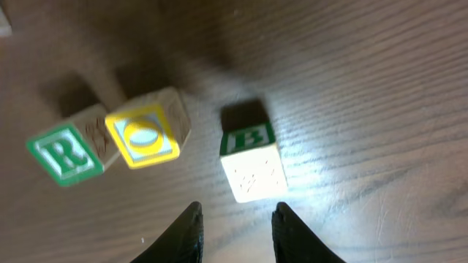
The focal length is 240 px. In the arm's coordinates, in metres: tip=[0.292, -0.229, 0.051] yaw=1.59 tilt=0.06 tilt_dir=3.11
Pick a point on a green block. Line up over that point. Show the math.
Green block: pixel (249, 138)
Spot straight below the gripper: (233, 173)
Offset right in the image ~ 0.008 m
Offset up in the image ~ 0.015 m
Image right, in the arm's axes = (cos(yaw), sin(yaw)) = (cos(1.59), sin(1.59)) = (-0.019, 1.000)
Image up, in the arm's axes = (-sin(yaw), cos(yaw)) = (-1.000, -0.019)
Move = offset right * image right + offset up * image up = 0.008 * (-0.019, 1.000) + 0.015 * (-1.000, -0.019) = (-0.015, 0.008) m
Goal = tip + move = (0.292, -0.229) + (-0.015, 0.008) = (0.277, -0.221) m
Length of the move = sqrt((-0.015)**2 + 0.008**2) = 0.017 m
Lined up before the move (within 0.02 m)? 0.017 < 0.02, so yes
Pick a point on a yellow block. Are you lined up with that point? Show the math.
Yellow block: pixel (139, 128)
Spot straight below the gripper: (233, 173)
Offset right in the image ~ -0.046 m
Offset up in the image ~ 0.026 m
Image right, in the arm's axes = (cos(yaw), sin(yaw)) = (cos(1.59), sin(1.59)) = (-0.019, 1.000)
Image up, in the arm's axes = (-sin(yaw), cos(yaw)) = (-1.000, -0.019)
Move = offset right * image right + offset up * image up = -0.046 * (-0.019, 1.000) + 0.026 * (-1.000, -0.019) = (-0.025, -0.046) m
Goal = tip + move = (0.292, -0.229) + (-0.025, -0.046) = (0.267, -0.275) m
Length of the move = sqrt((-0.025)**2 + (-0.046)**2) = 0.052 m
Lined up (within 0.02 m)? 0.052 >= 0.02, so no
